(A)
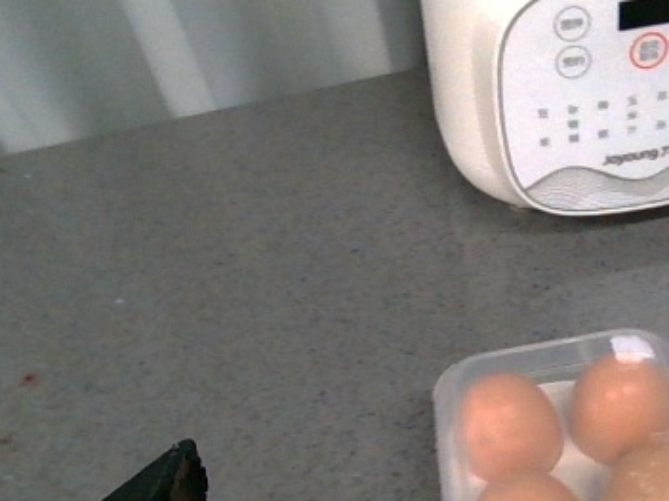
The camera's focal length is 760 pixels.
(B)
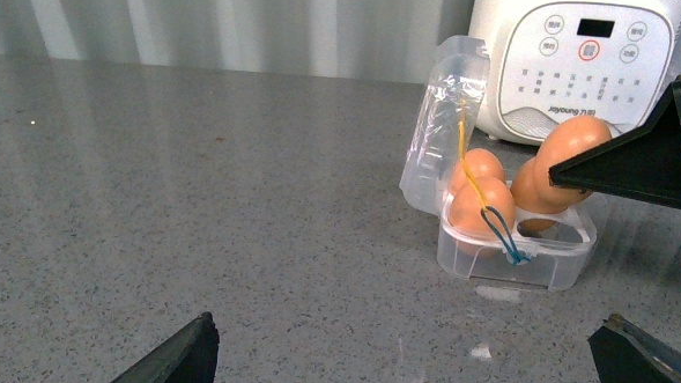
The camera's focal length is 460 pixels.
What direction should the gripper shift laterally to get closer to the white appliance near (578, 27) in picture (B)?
Right
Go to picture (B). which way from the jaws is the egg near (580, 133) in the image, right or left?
Right
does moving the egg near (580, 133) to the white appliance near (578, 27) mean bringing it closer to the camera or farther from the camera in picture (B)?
Farther
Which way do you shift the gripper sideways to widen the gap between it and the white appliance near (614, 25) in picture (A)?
Left
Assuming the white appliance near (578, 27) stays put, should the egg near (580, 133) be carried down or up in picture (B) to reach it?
Up
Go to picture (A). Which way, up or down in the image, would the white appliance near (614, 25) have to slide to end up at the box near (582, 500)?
Down
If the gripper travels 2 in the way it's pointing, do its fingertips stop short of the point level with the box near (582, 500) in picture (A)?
Yes
